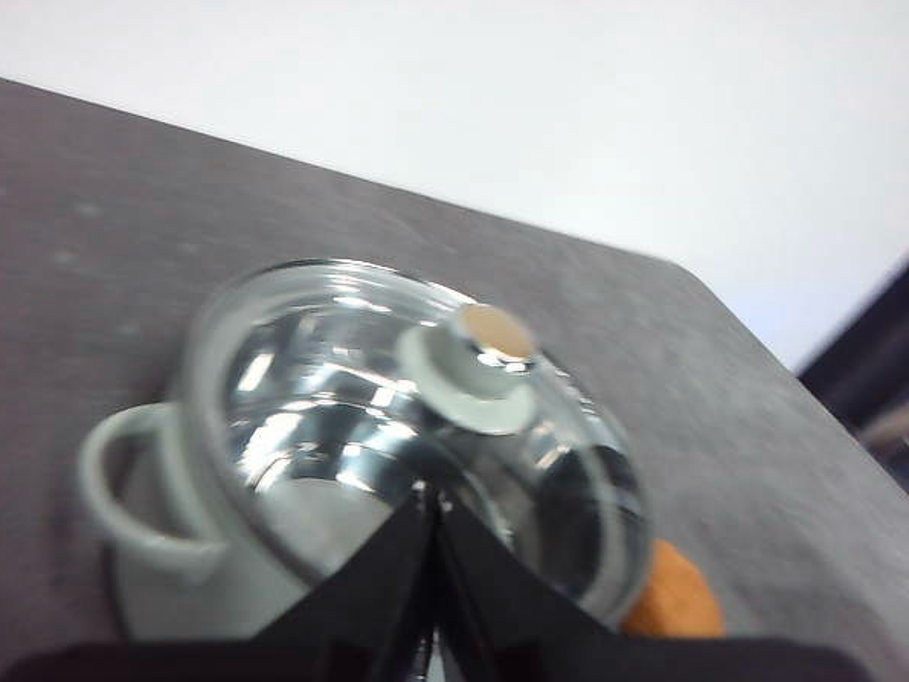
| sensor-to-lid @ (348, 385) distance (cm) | 40.3 |
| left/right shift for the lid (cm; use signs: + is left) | 4.9 |
